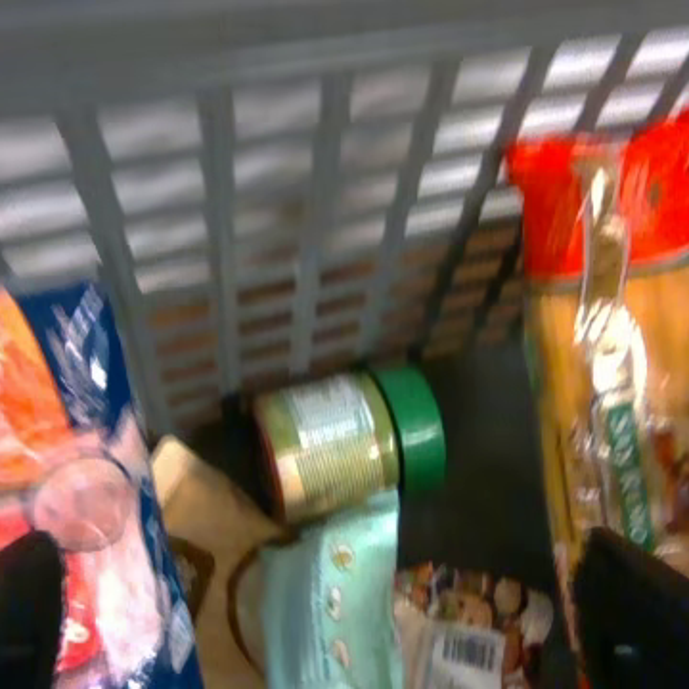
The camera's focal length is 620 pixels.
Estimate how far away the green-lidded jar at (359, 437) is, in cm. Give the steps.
Physical size ≈ 8.4 cm
Edge pixels: (267, 461), (438, 417)
Size in pixels = √((438 − 267)² + (461 − 417)²) = 177 px
Depth = focal length × physical size / size in pixels = 620 × 8.4 / 177 = 29.4 cm
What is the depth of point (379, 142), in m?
0.203
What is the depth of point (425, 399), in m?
0.304
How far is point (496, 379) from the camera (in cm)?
37.7
